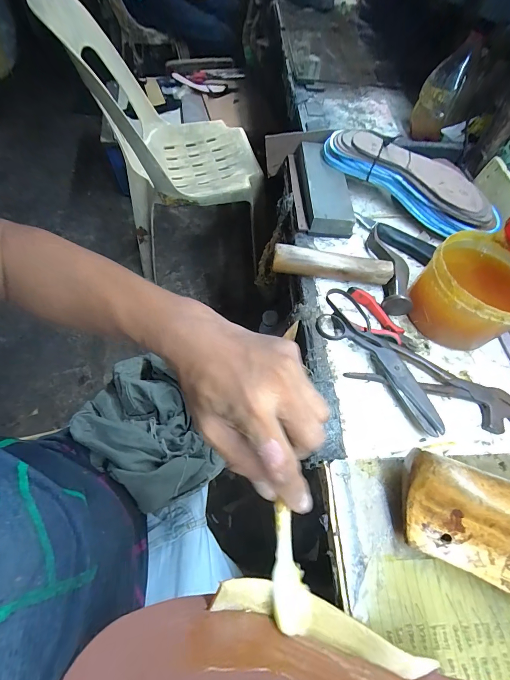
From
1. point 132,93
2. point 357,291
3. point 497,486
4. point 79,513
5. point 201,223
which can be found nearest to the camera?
point 497,486

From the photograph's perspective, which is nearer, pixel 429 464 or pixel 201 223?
pixel 429 464

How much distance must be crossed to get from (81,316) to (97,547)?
218 mm

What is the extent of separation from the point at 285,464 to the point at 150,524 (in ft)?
1.05

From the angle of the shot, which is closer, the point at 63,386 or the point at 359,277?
the point at 359,277

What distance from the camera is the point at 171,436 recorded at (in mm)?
417

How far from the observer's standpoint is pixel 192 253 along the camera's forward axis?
1465mm

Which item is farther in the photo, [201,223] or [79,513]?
[201,223]

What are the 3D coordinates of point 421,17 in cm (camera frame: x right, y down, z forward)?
(37.6, -72.6, 67.2)

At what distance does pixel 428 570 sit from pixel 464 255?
0.34m

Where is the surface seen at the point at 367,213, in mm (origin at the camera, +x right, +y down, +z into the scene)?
(180, -201, 481)

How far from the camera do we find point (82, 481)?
0.35 metres

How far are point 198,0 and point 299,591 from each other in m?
1.76

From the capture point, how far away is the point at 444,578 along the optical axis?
24.8 centimetres

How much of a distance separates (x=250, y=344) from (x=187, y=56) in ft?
6.49

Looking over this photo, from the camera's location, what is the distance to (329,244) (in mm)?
437

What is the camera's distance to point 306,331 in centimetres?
36.2

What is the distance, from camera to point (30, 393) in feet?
3.41

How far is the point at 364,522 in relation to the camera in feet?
0.86

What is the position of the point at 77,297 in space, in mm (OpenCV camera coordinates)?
(-154, -38, 273)

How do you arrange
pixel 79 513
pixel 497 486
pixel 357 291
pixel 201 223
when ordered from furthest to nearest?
pixel 201 223, pixel 357 291, pixel 79 513, pixel 497 486

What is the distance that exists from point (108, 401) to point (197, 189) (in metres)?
0.77

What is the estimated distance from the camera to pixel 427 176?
0.43 m
